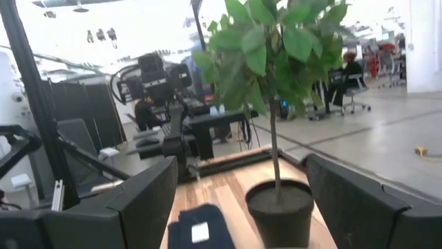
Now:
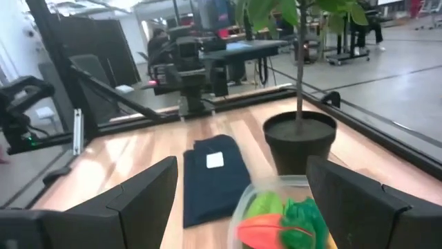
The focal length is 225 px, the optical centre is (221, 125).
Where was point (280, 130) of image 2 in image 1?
[262, 200]
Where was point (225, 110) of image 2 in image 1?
[210, 174]
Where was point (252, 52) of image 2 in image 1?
[233, 115]
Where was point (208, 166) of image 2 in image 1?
[193, 240]
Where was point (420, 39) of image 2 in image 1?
[384, 95]
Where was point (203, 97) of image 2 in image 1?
[188, 162]
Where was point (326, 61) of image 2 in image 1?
[305, 117]
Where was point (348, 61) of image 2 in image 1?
[325, 116]
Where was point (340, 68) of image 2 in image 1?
[318, 122]
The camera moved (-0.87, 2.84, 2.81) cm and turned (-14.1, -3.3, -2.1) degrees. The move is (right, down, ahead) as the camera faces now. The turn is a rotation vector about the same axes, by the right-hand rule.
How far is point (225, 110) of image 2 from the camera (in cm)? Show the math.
Match in image 1: (210, 174)
Lens distortion: small
Corrected for the turn = (210, 174) rotated by (14.1, 3.3, 2.1) degrees = (222, 118)
Disparity in y = 118 − 110 = 8 px, too small to triangulate
Depth ≈ 79.2 cm
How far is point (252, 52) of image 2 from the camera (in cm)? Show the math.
Match in image 1: (233, 115)
Lens distortion: small
Corrected for the turn = (233, 115) rotated by (14.1, 3.3, 2.1) degrees = (248, 58)
Disparity in y = 58 − 52 = 6 px, too small to triangulate
Depth ≈ 118.1 cm
